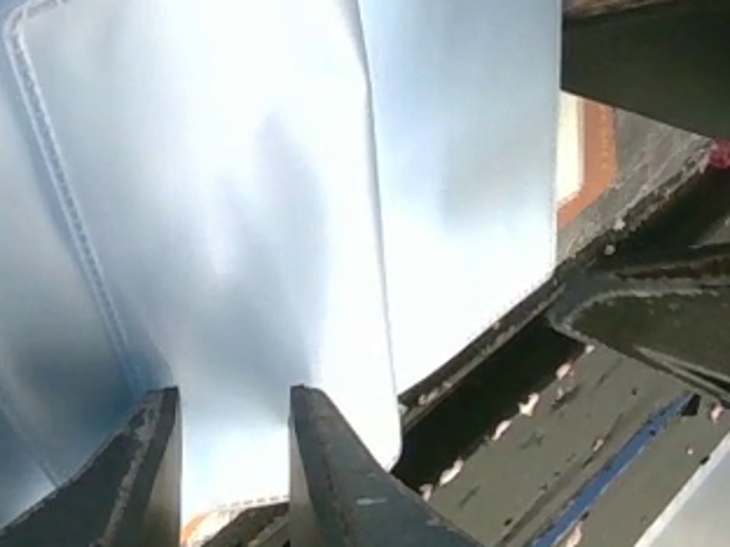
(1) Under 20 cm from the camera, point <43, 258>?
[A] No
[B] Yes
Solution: [B]
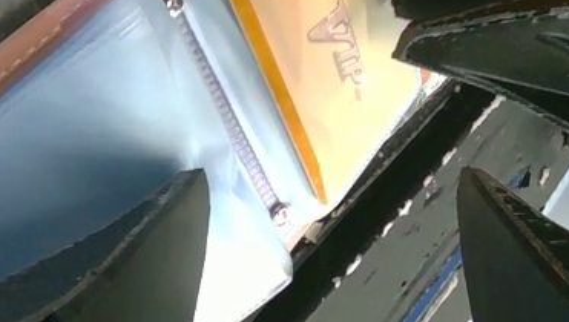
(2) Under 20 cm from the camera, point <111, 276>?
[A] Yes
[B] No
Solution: [A]
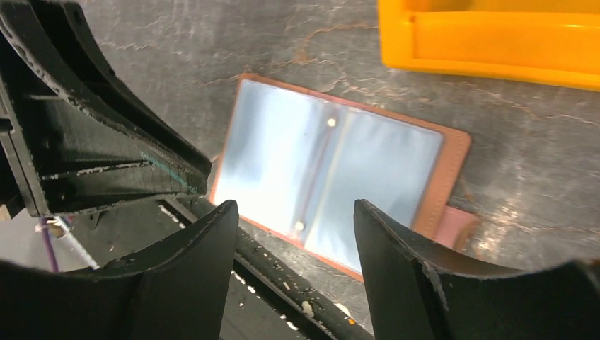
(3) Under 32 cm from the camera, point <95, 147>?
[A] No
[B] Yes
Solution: [B]
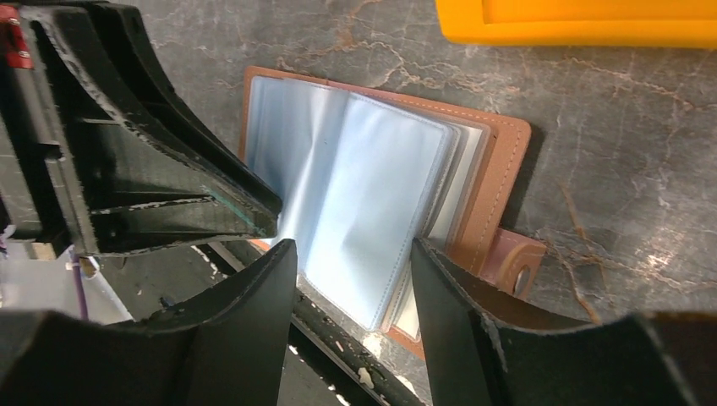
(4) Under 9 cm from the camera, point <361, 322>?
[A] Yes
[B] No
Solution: [B]
